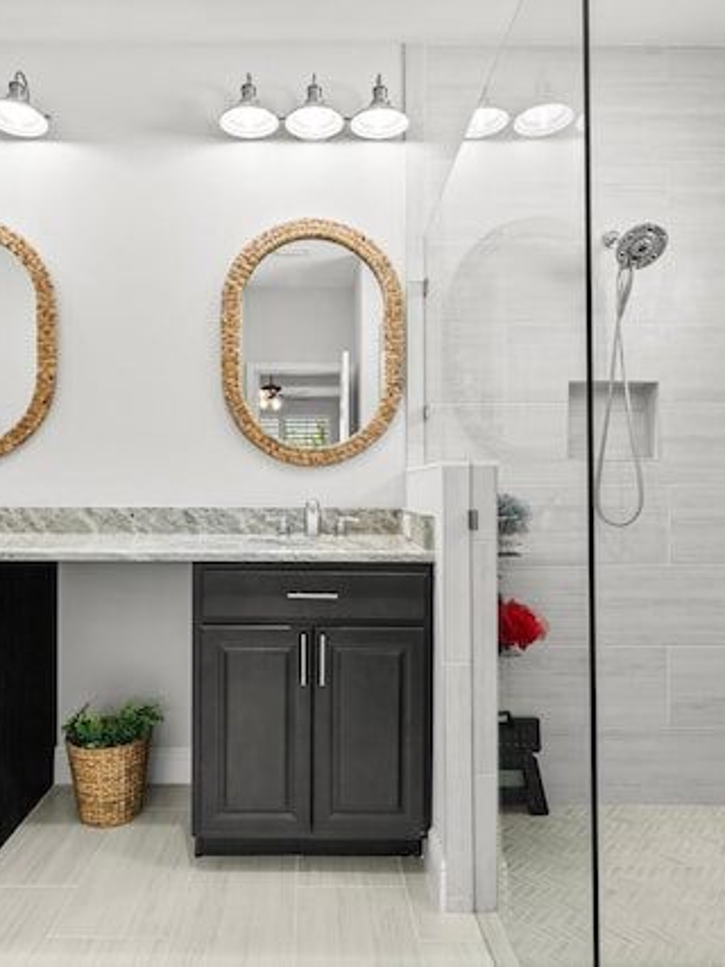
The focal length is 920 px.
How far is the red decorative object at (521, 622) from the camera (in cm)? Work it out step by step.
Endpoints: (514, 599), (514, 652)
True size ≈ 10.0 cm
Size in pixels = 652 - 599 = 53 px
Depth = focal length * true size / size in pixels = 920 * 10.0 / 53 = 173.6 cm
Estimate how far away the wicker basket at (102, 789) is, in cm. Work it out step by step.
Endpoints: (107, 747), (107, 828)
True size ≈ 24.8 cm
Size in pixels = 828 - 747 = 81 px
Depth = focal length * true size / size in pixels = 920 * 24.8 / 81 = 281.7 cm
